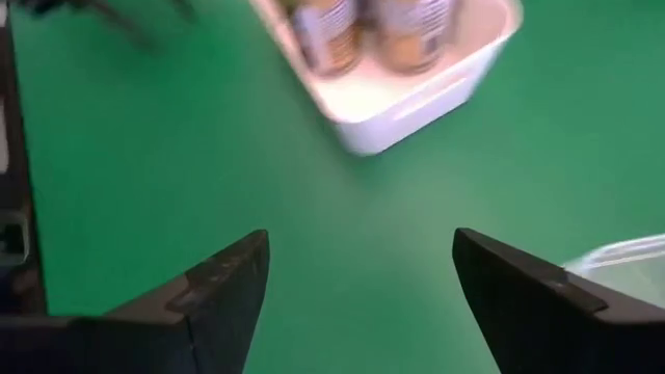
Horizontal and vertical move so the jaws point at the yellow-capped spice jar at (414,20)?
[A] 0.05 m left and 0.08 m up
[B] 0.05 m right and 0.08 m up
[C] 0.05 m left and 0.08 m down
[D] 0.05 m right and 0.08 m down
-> B
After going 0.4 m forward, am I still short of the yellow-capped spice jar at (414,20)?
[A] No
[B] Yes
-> A
